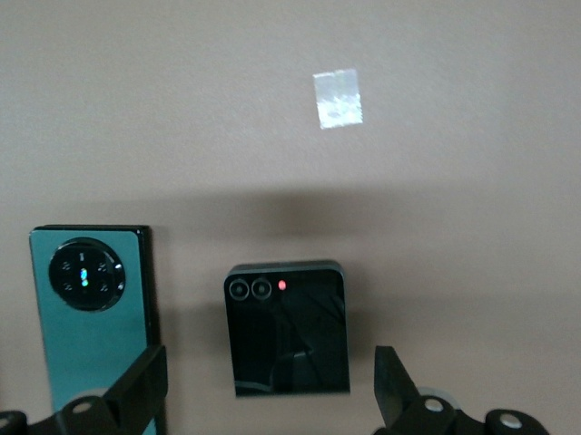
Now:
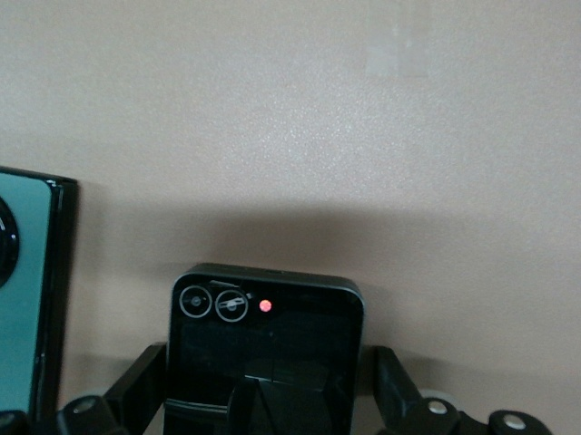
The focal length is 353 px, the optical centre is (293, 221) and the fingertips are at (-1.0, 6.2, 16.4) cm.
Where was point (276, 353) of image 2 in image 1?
[295, 317]
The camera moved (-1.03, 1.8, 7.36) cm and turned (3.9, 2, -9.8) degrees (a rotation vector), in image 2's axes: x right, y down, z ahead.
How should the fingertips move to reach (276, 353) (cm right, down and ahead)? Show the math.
In image 1: (295, 317)
Lens distortion: small
Corrected for the turn = (295, 317) rotated by (-3.9, -2, 9.8) degrees = (264, 341)
Shift in x = 264 - 276 = -12 px
Pixels from centre = 264 - 293 = -29 px
Depth = (focal length × move right - pixels from centre × move ahead) / shift = (353 × (-1.03) - (-29) × 7.36) / (-12) = (-363.59 - (-213.44)) / (-12) = -150.15 / (-12) = 12.5 cm
Right of the camera = (x - centre x) × depth / focal length = (276 - 293) × 12.5 / 353 = -0.6 cm
Down from the camera = (y - centre y) × depth / focal length = (353 - 221) × 12.5 / 353 = 4.7 cm
From the fingertips = (right, down, depth) - fingertips = (-0.6, 4.7, 12.5) - (-1.0, 6.2, 16.4) = (0.4, -1.5, -3.9) cm
Between the fingers? maybe
